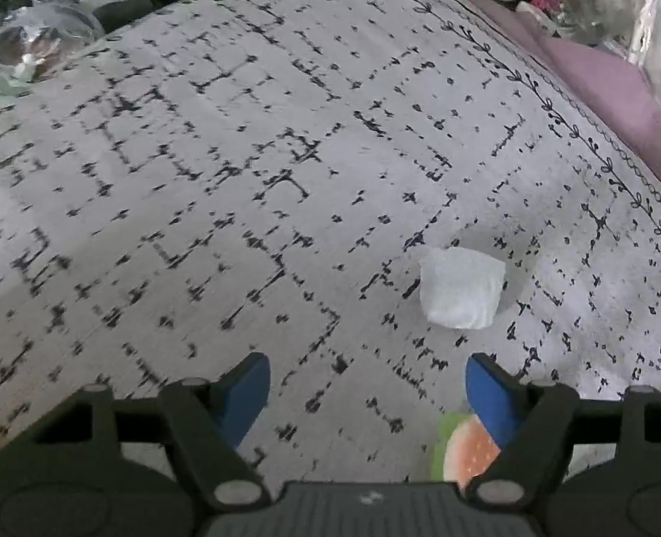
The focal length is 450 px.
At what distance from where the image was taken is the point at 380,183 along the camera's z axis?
10.20 inches

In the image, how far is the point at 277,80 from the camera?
26.8cm

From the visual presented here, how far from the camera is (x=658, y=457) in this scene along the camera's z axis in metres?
0.06

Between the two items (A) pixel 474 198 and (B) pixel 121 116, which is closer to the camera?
(B) pixel 121 116

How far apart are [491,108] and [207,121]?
20.1 centimetres

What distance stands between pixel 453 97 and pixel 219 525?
310 millimetres

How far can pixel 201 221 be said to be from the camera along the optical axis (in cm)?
22.7

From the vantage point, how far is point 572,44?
400 millimetres

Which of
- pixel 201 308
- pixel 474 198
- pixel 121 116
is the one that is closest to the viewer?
pixel 201 308

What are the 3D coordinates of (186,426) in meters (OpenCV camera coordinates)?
(-0.028, 0.030, 0.079)

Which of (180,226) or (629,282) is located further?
(629,282)

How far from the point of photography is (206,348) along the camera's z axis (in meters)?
0.20

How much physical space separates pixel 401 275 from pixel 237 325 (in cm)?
9.2

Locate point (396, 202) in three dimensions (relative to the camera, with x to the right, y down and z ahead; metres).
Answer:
(0.038, -0.038, 0.257)

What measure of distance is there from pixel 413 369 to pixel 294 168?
12.9 centimetres

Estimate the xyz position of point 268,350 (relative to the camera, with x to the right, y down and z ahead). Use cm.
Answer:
(-3.0, 3.9, 21.2)

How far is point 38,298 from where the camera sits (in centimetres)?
19.0

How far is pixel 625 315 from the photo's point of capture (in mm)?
268

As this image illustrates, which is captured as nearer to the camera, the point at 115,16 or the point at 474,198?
the point at 474,198

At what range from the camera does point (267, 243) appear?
0.761 ft

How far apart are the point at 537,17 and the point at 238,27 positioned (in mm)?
380

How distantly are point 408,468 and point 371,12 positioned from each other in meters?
0.32

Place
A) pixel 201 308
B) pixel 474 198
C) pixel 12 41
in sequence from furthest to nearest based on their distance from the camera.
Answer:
pixel 12 41
pixel 474 198
pixel 201 308
